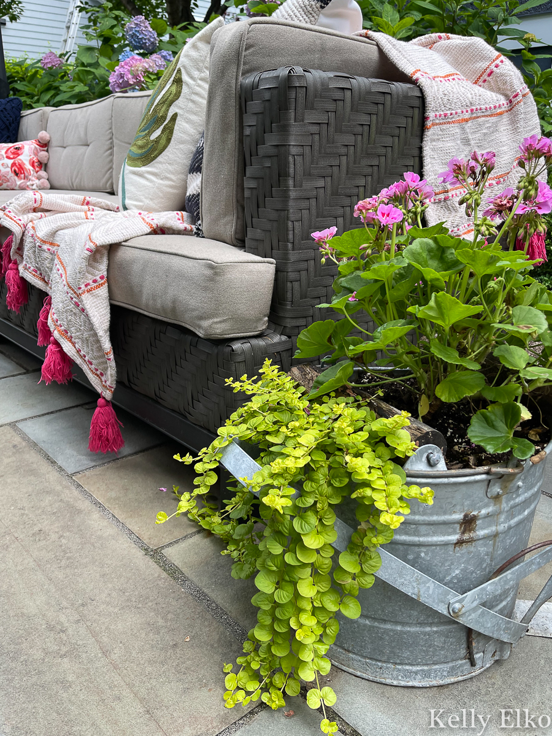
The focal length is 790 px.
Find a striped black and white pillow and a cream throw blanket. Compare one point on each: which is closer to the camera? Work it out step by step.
Striped black and white pillow: pixel (195, 186), depth ≈ 183.7 cm
Cream throw blanket: pixel (463, 111), depth ≈ 165.0 cm
Comparison: 165.0 < 183.7
Answer: cream throw blanket
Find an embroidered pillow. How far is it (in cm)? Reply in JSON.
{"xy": [169, 131], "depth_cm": 192.4}
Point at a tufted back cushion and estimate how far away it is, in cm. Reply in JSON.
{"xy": [92, 140], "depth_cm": 282.1}
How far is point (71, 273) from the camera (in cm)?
163.4
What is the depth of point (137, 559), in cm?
144.5
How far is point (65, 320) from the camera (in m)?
1.68
